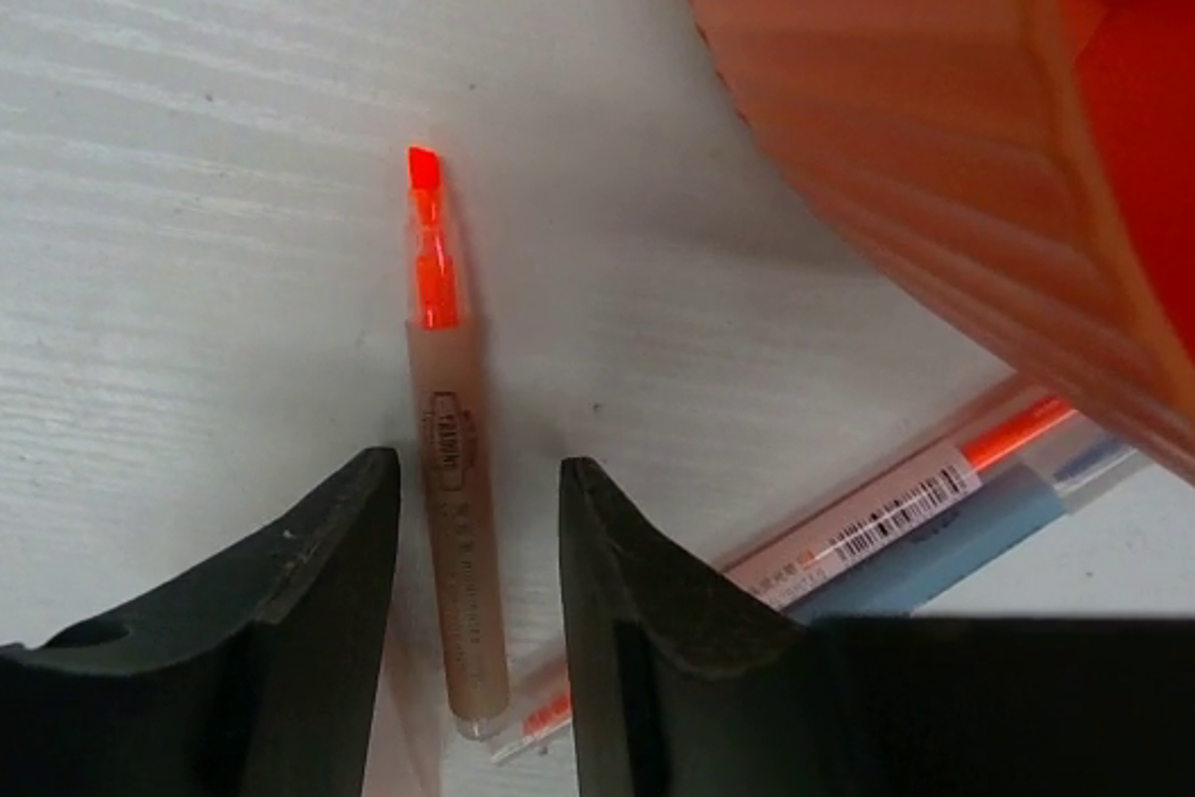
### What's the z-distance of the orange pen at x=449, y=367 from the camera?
Around 14.3 cm.

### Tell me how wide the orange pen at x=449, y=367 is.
Probably around 1.1 cm.

